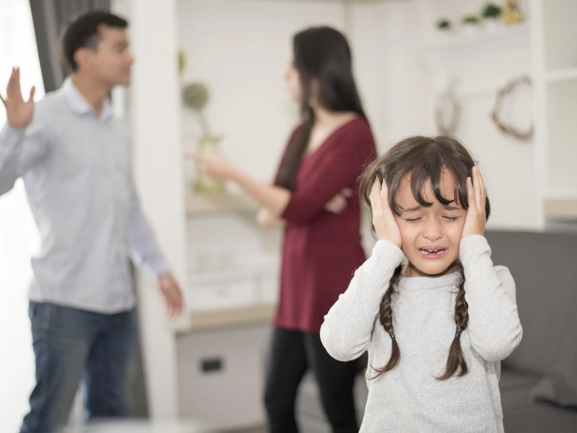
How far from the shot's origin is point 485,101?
3.53 m

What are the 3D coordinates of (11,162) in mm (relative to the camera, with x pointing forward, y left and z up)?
(1919, 728, 141)

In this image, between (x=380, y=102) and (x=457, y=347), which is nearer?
(x=457, y=347)

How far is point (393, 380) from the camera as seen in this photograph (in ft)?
4.33

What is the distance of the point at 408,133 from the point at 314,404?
1.69 meters

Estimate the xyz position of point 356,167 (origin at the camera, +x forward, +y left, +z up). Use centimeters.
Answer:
(208, -20, 14)

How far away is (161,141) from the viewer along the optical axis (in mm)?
3128

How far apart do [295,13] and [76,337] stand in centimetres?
229

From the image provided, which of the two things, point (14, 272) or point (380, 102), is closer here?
point (14, 272)

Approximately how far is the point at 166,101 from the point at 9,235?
33.6 inches

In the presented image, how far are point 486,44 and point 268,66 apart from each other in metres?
1.08

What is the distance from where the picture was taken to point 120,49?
2247 mm

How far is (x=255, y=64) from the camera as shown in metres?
3.68

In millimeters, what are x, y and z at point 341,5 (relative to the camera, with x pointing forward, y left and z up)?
(3841, -279, 1114)

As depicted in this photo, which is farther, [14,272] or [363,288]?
[14,272]

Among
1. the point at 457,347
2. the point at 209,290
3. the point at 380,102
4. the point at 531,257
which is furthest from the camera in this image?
the point at 380,102

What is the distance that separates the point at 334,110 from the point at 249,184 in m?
0.33

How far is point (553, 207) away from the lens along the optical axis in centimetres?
275

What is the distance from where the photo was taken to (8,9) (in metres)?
2.77

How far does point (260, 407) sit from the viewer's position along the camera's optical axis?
3746 mm

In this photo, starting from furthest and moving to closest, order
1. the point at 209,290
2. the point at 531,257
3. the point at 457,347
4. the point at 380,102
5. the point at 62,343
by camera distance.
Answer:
the point at 380,102 → the point at 209,290 → the point at 531,257 → the point at 62,343 → the point at 457,347

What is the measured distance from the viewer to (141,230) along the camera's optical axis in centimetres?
241

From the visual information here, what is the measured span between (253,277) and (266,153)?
0.68m
